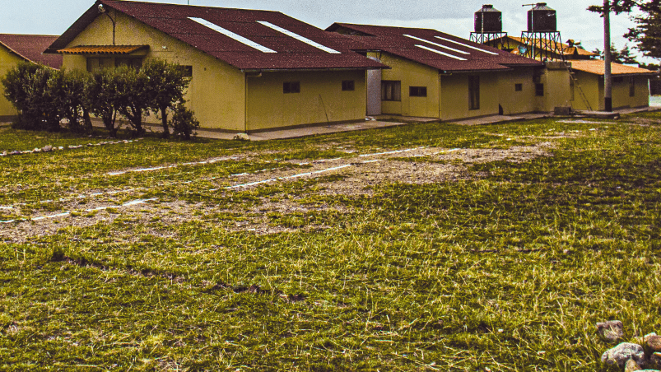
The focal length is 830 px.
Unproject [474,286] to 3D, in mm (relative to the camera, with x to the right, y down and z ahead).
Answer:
(1393, 1015, 8609)

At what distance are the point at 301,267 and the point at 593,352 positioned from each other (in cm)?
345

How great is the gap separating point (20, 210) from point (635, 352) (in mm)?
9521

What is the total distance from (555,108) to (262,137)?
81.4 ft

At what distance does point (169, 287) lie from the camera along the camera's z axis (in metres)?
8.21

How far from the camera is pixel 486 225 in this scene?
1230 cm

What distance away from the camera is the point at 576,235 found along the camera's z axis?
11570 mm

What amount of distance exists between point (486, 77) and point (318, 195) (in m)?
28.6

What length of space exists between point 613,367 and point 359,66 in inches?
1050

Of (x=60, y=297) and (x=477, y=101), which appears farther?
(x=477, y=101)

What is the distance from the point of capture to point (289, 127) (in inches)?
1178

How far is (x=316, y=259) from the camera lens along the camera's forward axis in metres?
9.64

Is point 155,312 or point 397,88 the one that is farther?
point 397,88

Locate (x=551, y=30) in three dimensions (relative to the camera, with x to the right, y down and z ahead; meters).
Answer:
(12.51, -9.02, 51.77)

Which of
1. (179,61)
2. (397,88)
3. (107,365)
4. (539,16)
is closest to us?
(107,365)

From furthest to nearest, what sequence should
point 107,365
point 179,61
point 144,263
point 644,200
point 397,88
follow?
point 397,88
point 179,61
point 644,200
point 144,263
point 107,365

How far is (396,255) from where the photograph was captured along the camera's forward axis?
9.98 meters

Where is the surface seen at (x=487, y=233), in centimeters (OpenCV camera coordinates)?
(204, 65, 1163)

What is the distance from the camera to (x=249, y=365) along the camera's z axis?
20.0 ft

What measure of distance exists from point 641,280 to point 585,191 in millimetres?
7339

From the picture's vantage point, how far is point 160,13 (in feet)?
102

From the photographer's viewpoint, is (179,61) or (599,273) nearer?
(599,273)

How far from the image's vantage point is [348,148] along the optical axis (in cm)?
2447
